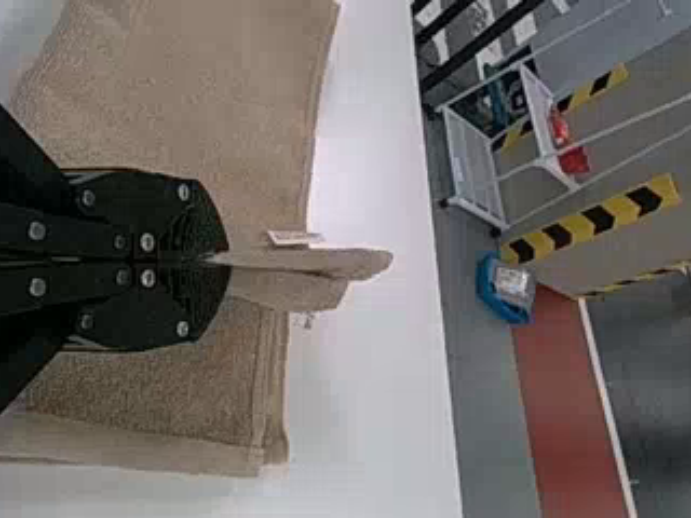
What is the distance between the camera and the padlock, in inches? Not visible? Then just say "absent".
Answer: absent
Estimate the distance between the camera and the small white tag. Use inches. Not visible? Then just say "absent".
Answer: 13.3
